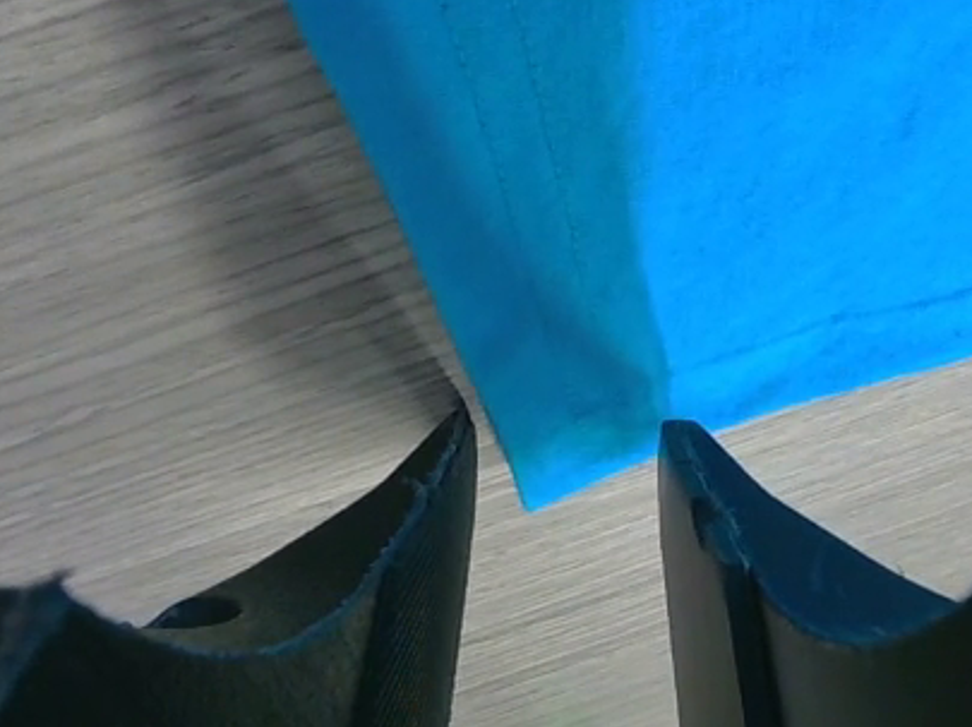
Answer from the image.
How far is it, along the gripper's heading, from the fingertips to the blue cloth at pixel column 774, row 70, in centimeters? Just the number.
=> 1.2
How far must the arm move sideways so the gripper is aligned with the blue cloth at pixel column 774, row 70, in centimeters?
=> 2.5 to the right
